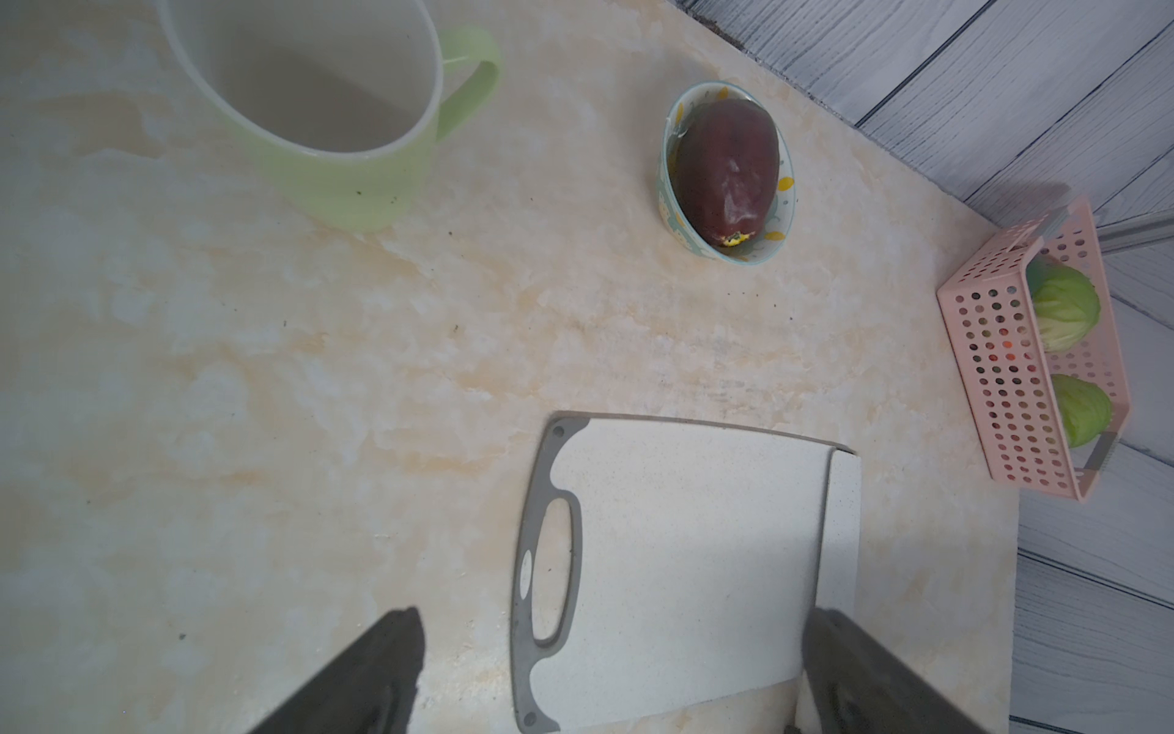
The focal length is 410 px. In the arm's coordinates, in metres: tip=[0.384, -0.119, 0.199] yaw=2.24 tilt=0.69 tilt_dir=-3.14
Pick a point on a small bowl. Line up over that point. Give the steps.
Small bowl: at (748, 253)
Spot straight below the gripper: (465, 483)
Error right in the image ≈ 0.194 m
Error up in the image ≈ 0.151 m
Image right, in the arm's axes = (cos(yaw), sin(yaw)) = (cos(2.24), sin(2.24)) = (-0.620, 0.784)
Image up, in the arm's axes = (-sin(yaw), cos(yaw)) = (-0.784, -0.620)
Move = error right × image right + error up × image up = 0.194 × (-0.620, 0.784) + 0.151 × (-0.784, -0.620) = (-0.239, 0.058) m
Goal = tip + move = (0.384, -0.119) + (-0.239, 0.058) = (0.145, -0.061) m
Distance to move = √((-0.239)² + 0.058²) = 0.246 m
Lined up before the move (within 0.02 m)? 0.246 ≥ 0.02, so no
